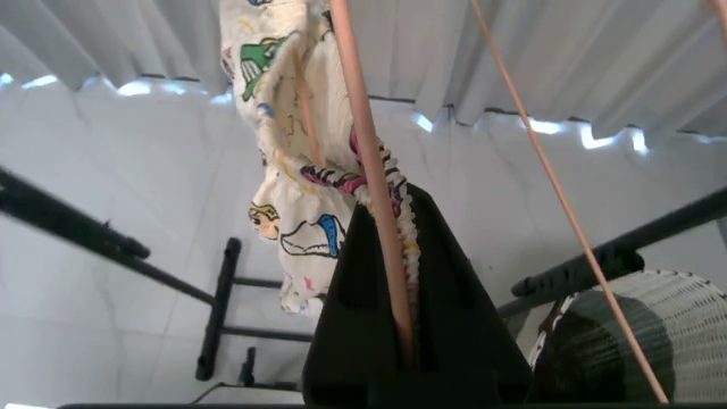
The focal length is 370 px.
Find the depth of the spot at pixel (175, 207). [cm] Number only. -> 117.8
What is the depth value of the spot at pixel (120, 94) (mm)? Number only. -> 1327
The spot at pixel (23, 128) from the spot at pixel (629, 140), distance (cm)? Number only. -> 213.4
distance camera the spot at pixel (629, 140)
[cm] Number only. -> 127.8
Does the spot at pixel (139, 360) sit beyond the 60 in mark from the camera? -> nope
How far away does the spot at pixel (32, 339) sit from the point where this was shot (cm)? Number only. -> 102.1
